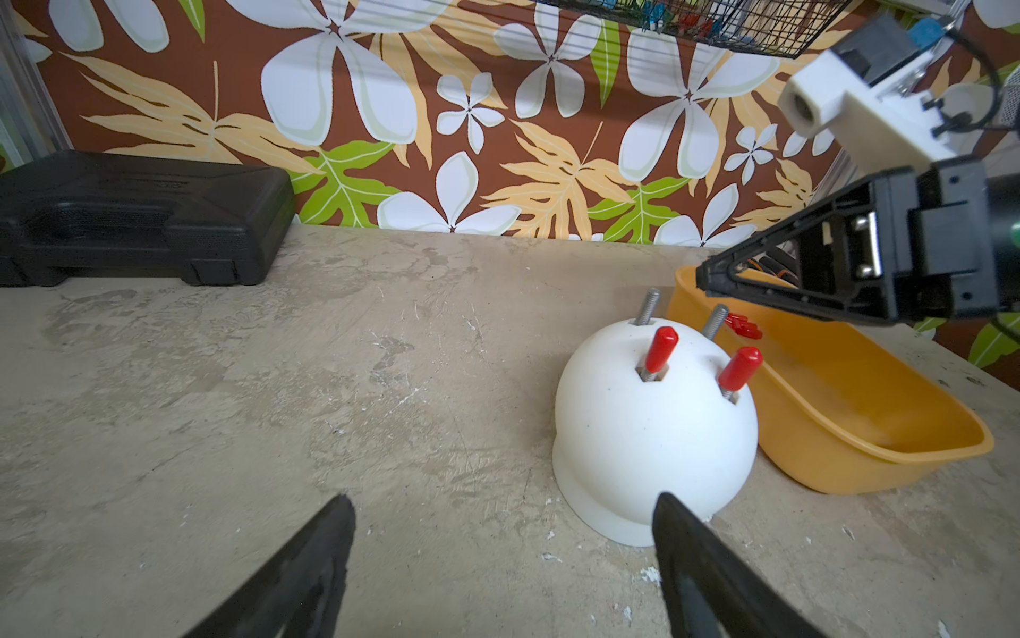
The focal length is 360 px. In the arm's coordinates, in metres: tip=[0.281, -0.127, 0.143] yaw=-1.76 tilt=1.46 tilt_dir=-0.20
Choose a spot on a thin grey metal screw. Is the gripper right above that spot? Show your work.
Thin grey metal screw: at (649, 304)
Spot straight below the gripper: below the picture
Gap right in the picture ≈ 0.090 m
Gap up in the picture ≈ 0.136 m
Picture right, in the arm's axes = (cos(yaw), sin(yaw)) = (cos(-1.76), sin(-1.76)) = (-0.188, -0.982)
Picture up, in the arm's axes = (-sin(yaw), cos(yaw)) = (0.982, -0.188)
Move = gap right · picture right + gap up · picture up = 0.090 · (-0.188, -0.982) + 0.136 · (0.982, -0.188) = (0.117, -0.114) m
Goal = tip + move = (0.281, -0.127) + (0.117, -0.114) = (0.398, -0.241) m
Length of the move = √(0.117² + (-0.114)²) = 0.163 m
Lined up (within 0.02 m)? 0.163 ≥ 0.02, so no
